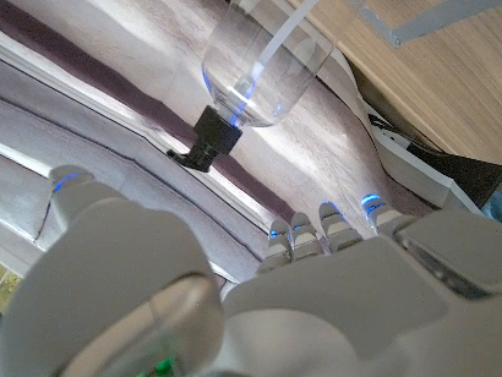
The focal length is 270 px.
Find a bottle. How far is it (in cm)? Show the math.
Pixel: (267, 49)
Edges: (218, 25), (311, 79)
Apparent size = sqrt((311 - 218)^2 + (79 - 25)^2) = 108 px
Actual size: about 6.7 cm
Distance from the camera = focal length * actual size / apparent size = 270 * 6.7 / 108 = 16.8 cm
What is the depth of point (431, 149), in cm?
44.7
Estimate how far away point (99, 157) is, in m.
0.450
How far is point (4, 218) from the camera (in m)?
0.518
